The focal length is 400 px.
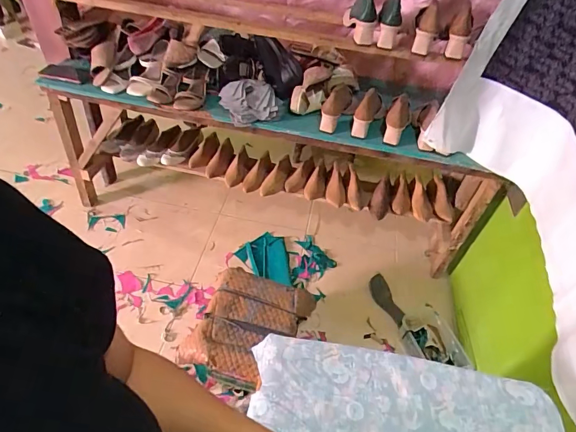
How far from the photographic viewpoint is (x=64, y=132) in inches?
62.17

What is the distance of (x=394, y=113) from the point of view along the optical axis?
4.066 feet

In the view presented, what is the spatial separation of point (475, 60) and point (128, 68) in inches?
44.63

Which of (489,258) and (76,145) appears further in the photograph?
(76,145)

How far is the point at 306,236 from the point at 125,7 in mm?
1107

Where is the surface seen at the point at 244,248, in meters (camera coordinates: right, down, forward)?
(-0.186, 0.140, 1.690)

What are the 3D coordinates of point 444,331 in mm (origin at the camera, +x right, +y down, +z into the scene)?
(579, 428, 1467)

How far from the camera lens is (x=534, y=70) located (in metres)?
1.079

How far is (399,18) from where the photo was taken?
1235 mm

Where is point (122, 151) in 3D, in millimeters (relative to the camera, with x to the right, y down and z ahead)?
(-689, -268, 1657)

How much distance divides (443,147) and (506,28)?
34.3cm

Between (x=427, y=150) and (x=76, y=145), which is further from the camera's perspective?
(x=76, y=145)

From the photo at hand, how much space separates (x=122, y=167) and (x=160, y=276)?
72.1 centimetres

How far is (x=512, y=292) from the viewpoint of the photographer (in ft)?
4.451

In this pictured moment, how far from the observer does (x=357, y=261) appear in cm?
172.5

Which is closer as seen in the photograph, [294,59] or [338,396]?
[338,396]

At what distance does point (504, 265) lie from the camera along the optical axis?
1420mm

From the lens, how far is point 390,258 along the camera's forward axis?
1730 millimetres

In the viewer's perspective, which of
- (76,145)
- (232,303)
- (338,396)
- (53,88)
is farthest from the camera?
(76,145)

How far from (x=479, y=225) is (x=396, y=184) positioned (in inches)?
13.88

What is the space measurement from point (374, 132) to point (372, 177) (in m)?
0.876

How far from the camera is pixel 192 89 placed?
1.339 metres

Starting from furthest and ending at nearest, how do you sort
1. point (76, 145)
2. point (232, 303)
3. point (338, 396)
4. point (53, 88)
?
point (76, 145)
point (53, 88)
point (232, 303)
point (338, 396)
